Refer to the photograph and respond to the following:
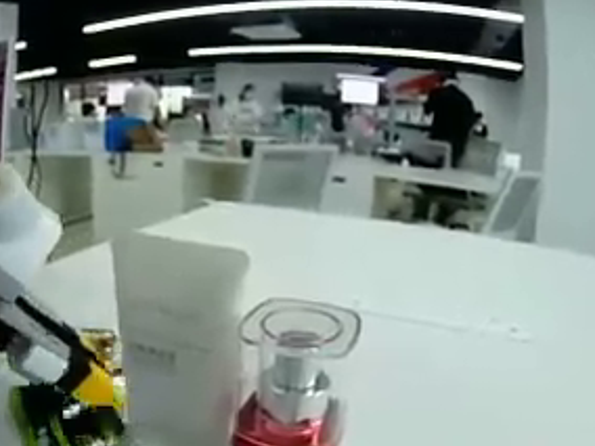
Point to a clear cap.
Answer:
(288,415)

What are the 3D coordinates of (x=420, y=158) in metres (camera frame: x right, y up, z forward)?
(0.938, 0.488, 3.238)

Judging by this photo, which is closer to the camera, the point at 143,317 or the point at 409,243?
the point at 143,317

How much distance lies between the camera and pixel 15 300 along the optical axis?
0.27 meters

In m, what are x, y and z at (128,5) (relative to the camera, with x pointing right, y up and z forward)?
(-1.784, 2.558, 4.378)

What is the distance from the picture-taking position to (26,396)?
261 millimetres

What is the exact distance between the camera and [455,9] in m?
4.27

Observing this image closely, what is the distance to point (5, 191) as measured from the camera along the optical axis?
0.741ft

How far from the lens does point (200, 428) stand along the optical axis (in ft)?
0.50

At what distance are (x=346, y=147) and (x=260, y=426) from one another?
145.88 inches

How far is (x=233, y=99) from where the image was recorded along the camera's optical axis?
520.3 centimetres

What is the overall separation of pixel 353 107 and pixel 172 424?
5195 millimetres

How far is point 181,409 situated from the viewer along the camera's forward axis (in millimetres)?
155

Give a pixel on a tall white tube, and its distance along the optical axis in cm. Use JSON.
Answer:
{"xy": [174, 338], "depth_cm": 15.3}

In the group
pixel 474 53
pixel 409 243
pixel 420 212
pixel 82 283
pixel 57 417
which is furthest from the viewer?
pixel 474 53

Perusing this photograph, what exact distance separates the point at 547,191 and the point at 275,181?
6.225 feet

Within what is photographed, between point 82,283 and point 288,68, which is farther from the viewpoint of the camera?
point 288,68

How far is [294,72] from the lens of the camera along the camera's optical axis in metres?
5.26

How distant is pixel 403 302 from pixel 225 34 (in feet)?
16.93
